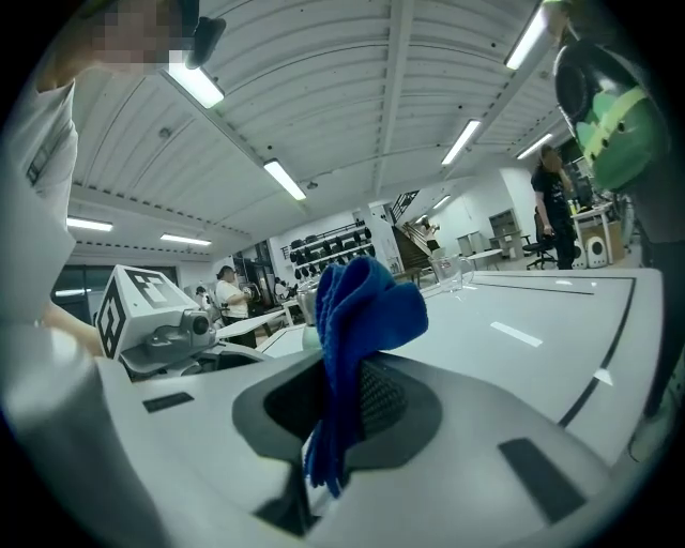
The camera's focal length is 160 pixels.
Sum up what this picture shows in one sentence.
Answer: It is a fisheye view from a gripper holding a piece of blue fabric beside a white table in a busy indoor workspace.
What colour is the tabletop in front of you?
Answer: The tabletop is white.
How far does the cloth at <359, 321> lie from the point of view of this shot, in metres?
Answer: 0.08 metres
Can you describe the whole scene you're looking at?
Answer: A gripper holds a folded blue cloth in front of a glossy white table with dark lines on it. To the left is another device carrying a white box with black-and-white square markers, and people stand close by on both sides. Behind them is a large bright room with a ribbed white ceiling, strip lights, more people and some desks.
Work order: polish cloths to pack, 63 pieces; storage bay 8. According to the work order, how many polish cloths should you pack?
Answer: 63 pieces
